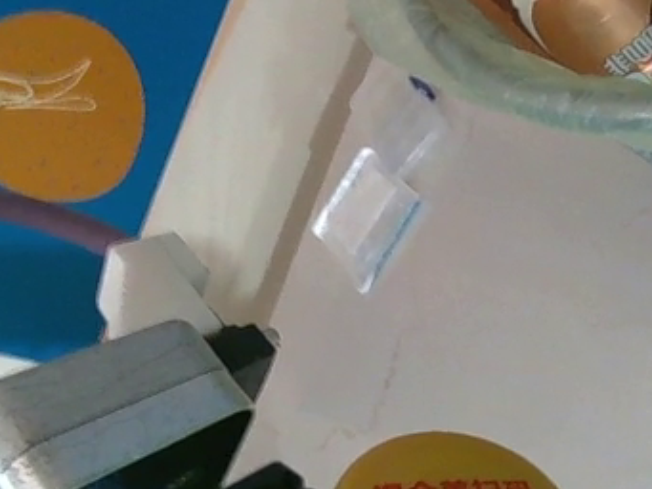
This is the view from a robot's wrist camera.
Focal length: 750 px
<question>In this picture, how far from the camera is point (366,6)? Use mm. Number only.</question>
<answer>227</answer>
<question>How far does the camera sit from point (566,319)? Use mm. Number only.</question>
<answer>477</answer>
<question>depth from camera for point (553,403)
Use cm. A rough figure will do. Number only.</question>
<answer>46</answer>
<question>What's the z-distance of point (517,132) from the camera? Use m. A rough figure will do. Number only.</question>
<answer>0.57</answer>
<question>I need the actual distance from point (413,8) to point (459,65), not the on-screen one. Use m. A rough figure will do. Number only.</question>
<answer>0.03</answer>
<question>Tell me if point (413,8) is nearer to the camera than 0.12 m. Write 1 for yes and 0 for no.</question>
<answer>0</answer>
